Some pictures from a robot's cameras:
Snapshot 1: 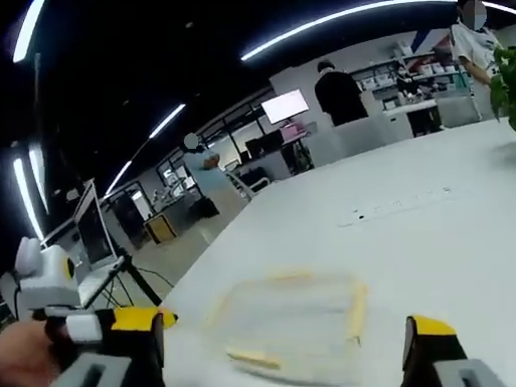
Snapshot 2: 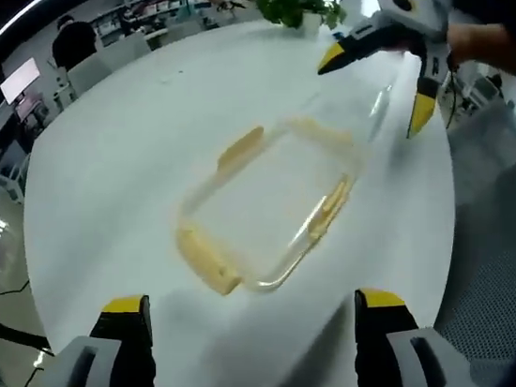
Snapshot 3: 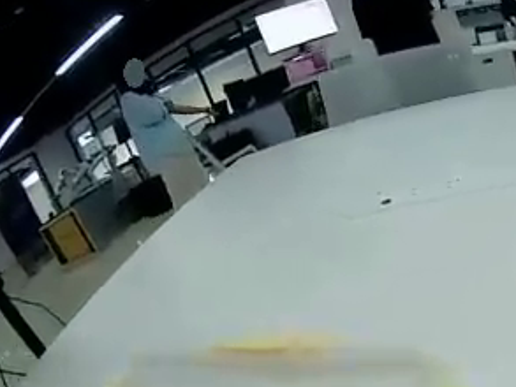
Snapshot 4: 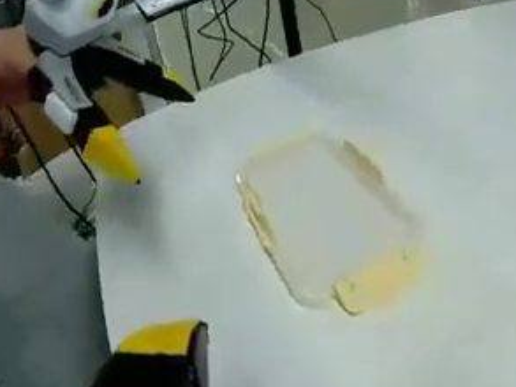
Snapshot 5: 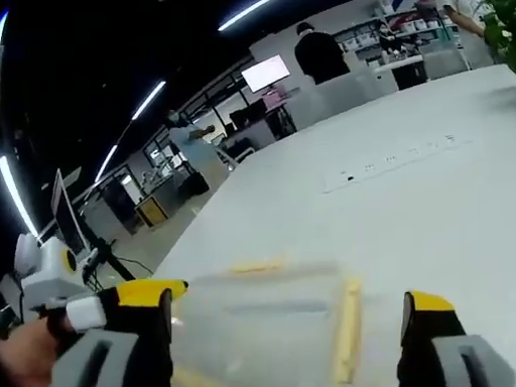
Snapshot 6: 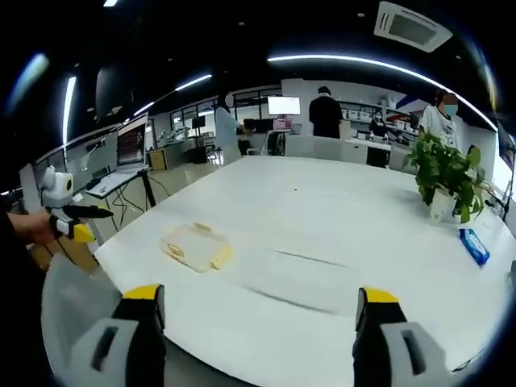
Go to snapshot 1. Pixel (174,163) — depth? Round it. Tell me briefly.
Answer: Approximately 5.6 m.
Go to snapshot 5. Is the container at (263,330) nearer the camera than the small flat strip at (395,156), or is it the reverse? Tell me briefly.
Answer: The container, I think.
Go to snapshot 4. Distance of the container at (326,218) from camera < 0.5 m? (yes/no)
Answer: Yes
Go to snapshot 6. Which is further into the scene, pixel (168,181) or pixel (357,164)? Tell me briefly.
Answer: Pixel (168,181), I'd say.
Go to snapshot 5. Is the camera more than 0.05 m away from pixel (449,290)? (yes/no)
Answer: Yes
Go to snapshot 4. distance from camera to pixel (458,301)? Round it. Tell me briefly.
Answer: Estimated at 0.2 m.
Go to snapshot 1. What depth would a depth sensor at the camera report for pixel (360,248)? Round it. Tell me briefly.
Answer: The depth is 0.3 m.
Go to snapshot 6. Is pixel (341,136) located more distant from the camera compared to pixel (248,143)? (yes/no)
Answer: No
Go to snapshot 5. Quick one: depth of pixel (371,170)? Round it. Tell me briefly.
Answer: The depth is 0.3 m.
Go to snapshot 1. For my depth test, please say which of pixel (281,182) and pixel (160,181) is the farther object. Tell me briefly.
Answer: pixel (160,181)
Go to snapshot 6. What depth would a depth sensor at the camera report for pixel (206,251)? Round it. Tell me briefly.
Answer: It's about 0.4 m away.
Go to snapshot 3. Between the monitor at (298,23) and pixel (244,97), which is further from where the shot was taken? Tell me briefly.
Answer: I'd go with pixel (244,97).
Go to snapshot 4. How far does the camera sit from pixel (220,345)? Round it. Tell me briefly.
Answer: About 0.2 m.
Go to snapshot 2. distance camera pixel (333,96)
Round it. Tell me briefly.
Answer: Its depth is about 0.3 m.
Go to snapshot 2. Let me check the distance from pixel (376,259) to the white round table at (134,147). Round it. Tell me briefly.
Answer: Looks like 0.3 m.
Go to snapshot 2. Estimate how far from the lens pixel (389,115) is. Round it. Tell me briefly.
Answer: Around 0.3 m.
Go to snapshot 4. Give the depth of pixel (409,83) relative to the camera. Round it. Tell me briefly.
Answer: It's about 0.4 m away.
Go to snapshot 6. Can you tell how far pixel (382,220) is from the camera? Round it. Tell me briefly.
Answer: Maybe 0.4 m.
